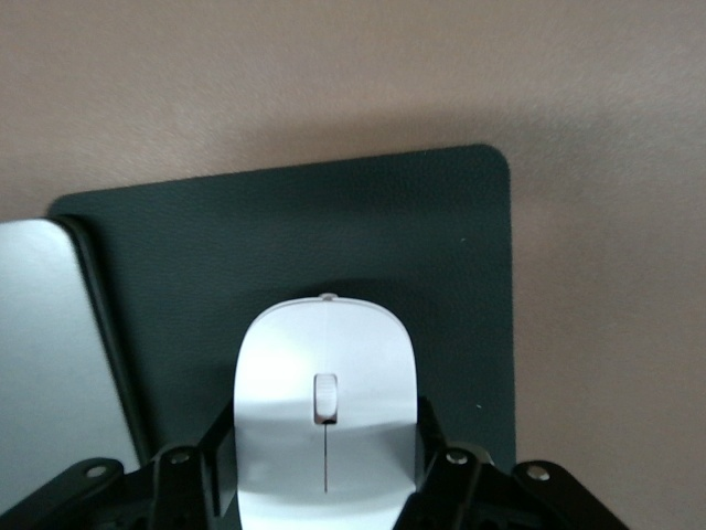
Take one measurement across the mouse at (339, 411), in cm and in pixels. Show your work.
Physical size ≈ 5.8 cm
Endpoints: (234, 411), (416, 411)
Apparent size = 416 - 234 = 182 px
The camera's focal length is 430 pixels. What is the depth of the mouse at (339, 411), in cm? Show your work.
Distance from the camera = focal length · physical size / apparent size = 430 · 5.8 / 182 = 13.7 cm
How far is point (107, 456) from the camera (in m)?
0.160
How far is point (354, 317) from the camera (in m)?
0.135
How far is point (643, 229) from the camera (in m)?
0.160
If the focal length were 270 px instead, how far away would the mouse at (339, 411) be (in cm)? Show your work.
Distance from the camera = focal length · physical size / apparent size = 270 · 5.8 / 182 = 8.6 cm
